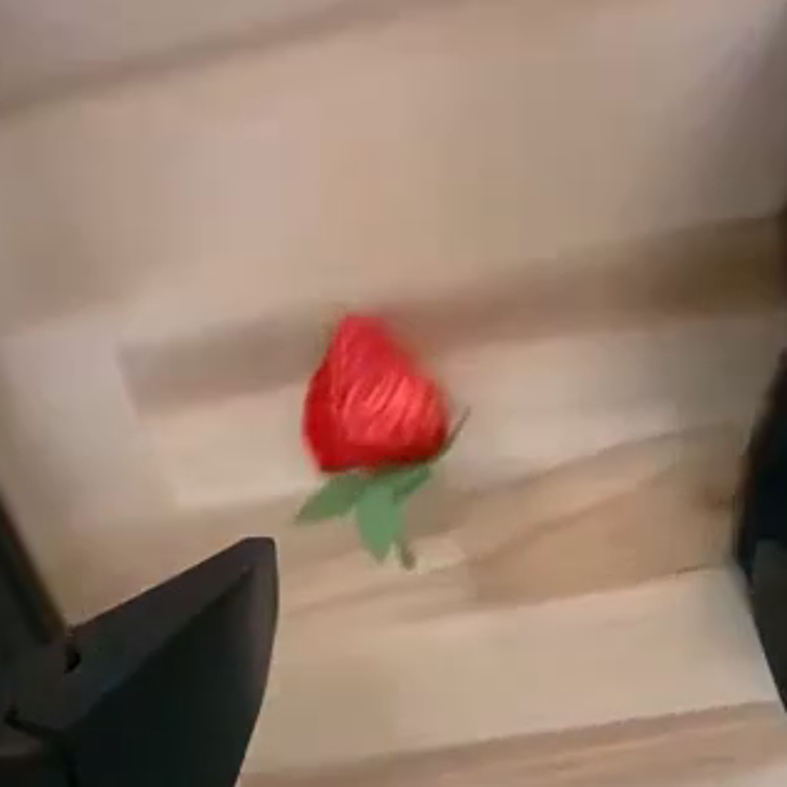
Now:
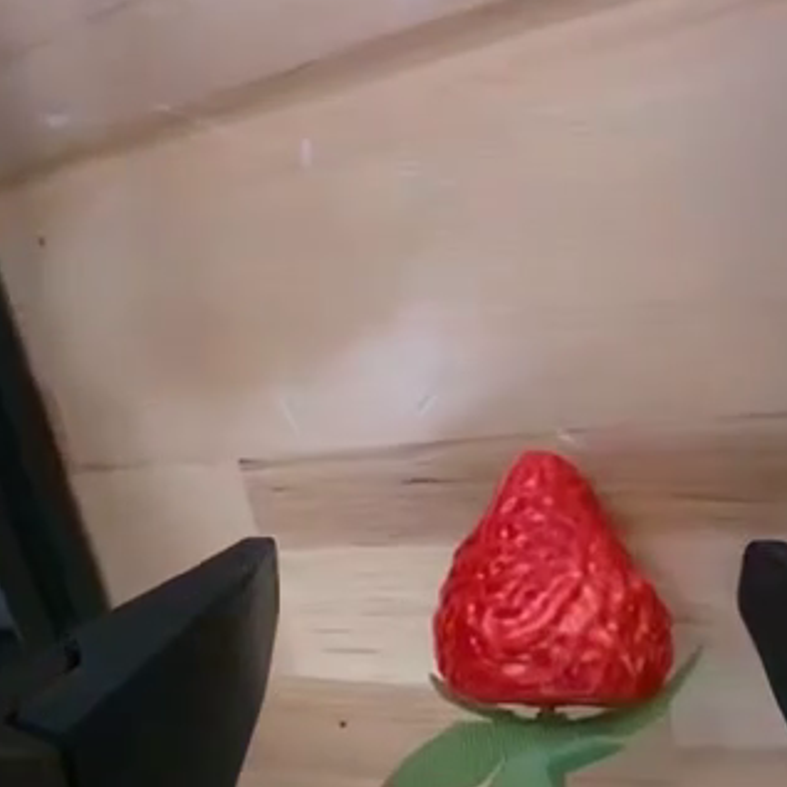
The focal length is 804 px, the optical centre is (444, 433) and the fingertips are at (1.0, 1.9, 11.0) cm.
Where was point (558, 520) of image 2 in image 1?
[374, 353]
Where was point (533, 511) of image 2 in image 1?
[358, 349]
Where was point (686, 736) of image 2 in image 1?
[456, 484]
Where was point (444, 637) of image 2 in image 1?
[313, 435]
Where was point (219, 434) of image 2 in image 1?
[94, 333]
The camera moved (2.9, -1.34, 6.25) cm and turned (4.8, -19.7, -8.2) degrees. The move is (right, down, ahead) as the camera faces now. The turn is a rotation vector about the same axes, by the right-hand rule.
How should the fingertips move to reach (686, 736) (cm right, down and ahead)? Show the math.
Same point in image 1: (456, 484)
Lens distortion: small
Corrected for the turn = (456, 484) rotated by (-4.8, 19.7, 8.2) degrees = (733, 581)
Disparity in y = 581 - 736 = -155 px
Pixels from centre = 581 - 433 = 148 px
Depth = (focal length × move down - pixels from centre × move ahead) / disparity = (804 × (-1.34) - 148 × 6.25) / (-155) = (-1077.36 - 925) / (-155) = -2002.36 / (-155) = 12.9 cm
Right of the camera = (x - centre x) × depth / focal length = (686 - 444) × 12.9 / 804 = 3.9 cm
Down from the camera = (y - centre y) × depth / focal length = (736 - 433) × 12.9 / 804 = 4.9 cm
From the fingertips = (right, down, depth) - fingertips = (3.9, 4.9, 12.9) - (1.0, 1.9, 11.0) = (2.9, 3.0, 1.9) cm
Between the fingers? no
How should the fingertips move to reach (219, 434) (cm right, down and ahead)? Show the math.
Same point in image 1: (94, 333)
Lens distortion: small
Corrected for the turn = (94, 333) rotated by (-4.8, 19.7, 8.2) degrees = (402, 381)
Disparity in x = 402 - 219 = 183 px
Pixels from centre = 402 - 444 = -42 px
Depth = (focal length × move right - pixels from centre × move ahead) / disparity = (804 × 2.9 - (-42) × 6.25) / 183 = (2331.6 - (-262.5)) / 183 = 2594.1 / 183 = 14.2 cm
Right of the camera = (x - centre x) × depth / focal length = (219 - 444) × 14.2 / 804 = -4.0 cm
Down from the camera = (y - centre y) × depth / focal length = (434 - 433) × 14.2 / 804 = 0.0 cm
From the fingertips = (right, down, depth) - fingertips = (-4.0, 0.0, 14.2) - (1.0, 1.9, 11.0) = (-5.0, -1.9, 3.2) cm
Between the fingers? no
